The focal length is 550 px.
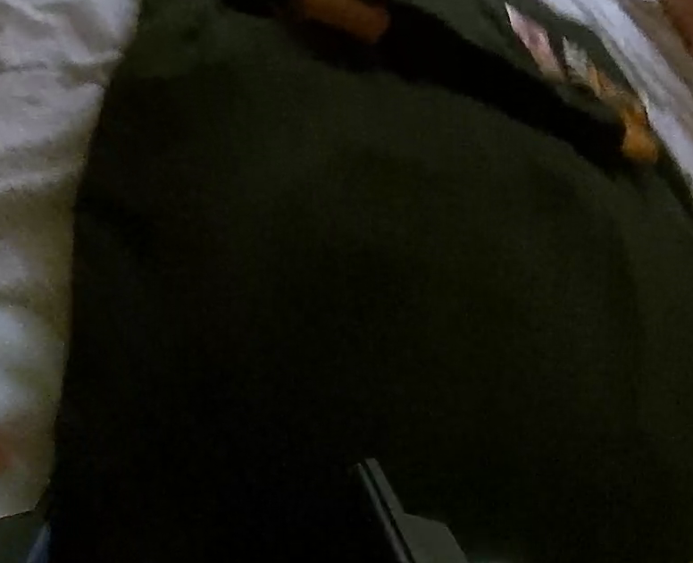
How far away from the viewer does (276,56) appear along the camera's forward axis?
194 mm

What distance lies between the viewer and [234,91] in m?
0.167

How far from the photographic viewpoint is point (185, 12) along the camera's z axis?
0.565 feet

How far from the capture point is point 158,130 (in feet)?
0.454

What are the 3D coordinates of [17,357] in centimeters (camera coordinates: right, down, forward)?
(-7.2, 1.6, 10.5)

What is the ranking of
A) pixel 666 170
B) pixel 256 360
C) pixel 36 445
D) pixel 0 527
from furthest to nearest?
pixel 666 170 → pixel 256 360 → pixel 36 445 → pixel 0 527

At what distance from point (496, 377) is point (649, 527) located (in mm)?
100

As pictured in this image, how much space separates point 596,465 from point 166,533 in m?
0.147

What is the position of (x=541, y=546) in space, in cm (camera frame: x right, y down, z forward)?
(6.4, 7.7, 14.9)

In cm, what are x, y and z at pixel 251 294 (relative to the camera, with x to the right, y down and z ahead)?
(-2.2, 0.3, 12.6)

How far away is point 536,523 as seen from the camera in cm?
15.0

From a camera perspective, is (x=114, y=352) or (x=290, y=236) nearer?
(x=114, y=352)

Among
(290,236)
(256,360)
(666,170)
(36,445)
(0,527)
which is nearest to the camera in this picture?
(0,527)

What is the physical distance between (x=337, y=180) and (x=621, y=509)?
151 millimetres

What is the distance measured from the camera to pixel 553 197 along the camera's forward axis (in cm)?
24.2

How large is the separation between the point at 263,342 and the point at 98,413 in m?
0.040

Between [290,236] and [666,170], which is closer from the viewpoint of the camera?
[290,236]

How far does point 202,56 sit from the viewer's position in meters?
0.165

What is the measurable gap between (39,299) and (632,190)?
1.084 ft

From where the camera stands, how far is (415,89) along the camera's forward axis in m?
0.232

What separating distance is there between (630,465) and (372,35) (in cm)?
21.2

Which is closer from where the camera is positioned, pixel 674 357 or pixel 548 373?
pixel 548 373

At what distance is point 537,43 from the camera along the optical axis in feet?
1.143
